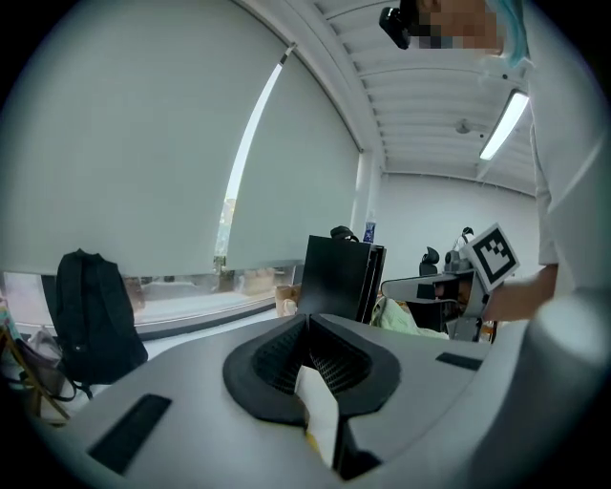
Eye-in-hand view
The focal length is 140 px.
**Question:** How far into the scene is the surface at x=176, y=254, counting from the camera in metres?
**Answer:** about 0.52 m

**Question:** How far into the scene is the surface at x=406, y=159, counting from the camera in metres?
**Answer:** about 2.43 m

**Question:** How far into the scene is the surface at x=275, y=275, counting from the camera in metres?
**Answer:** about 1.45 m

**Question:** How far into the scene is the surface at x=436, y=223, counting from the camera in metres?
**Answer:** about 2.27 m

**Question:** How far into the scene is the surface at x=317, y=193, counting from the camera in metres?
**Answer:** about 1.29 m

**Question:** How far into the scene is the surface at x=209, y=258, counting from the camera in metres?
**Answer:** about 0.67 m

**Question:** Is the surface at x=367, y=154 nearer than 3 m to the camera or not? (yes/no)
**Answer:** yes

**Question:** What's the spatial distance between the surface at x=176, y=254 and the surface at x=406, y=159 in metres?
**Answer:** about 3.76 m

